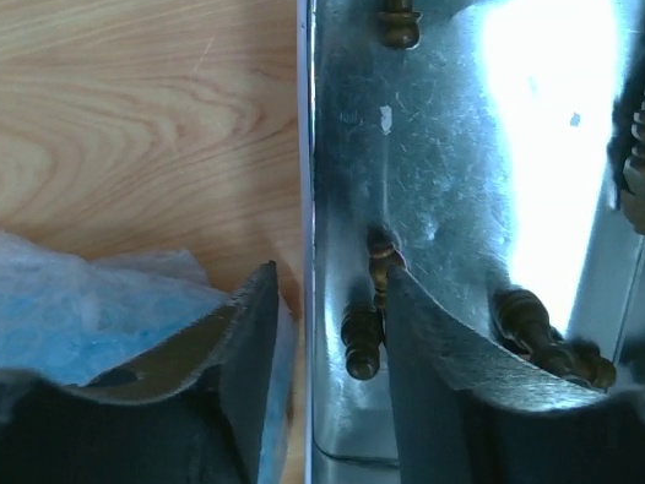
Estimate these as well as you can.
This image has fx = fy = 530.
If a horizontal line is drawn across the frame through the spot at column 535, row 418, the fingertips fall above it.
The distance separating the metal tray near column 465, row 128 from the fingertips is 2.5 in.
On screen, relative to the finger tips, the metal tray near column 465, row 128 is higher.
